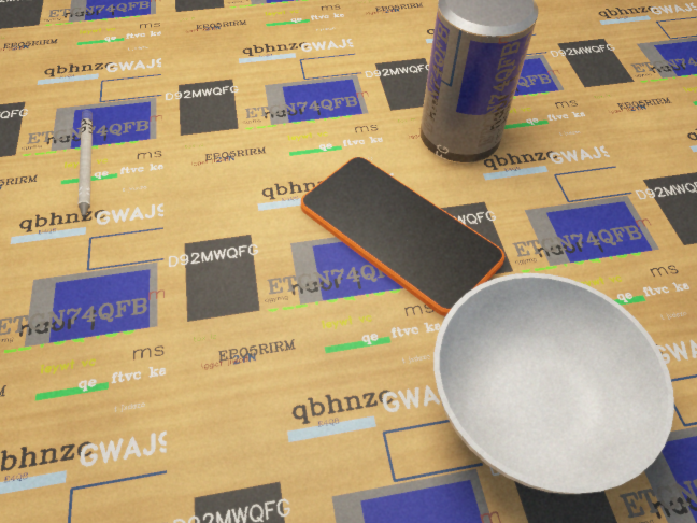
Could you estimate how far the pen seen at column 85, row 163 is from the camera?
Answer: approx. 46.2 centimeters
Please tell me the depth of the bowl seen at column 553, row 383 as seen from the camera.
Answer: approx. 36.6 centimeters
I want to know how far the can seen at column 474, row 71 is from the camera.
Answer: approx. 40.2 centimeters
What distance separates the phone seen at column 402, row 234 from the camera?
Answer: approx. 42.6 centimeters
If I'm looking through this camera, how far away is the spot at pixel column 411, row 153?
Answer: approx. 48.4 centimeters
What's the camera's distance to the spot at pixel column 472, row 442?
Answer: approx. 30.3 centimeters
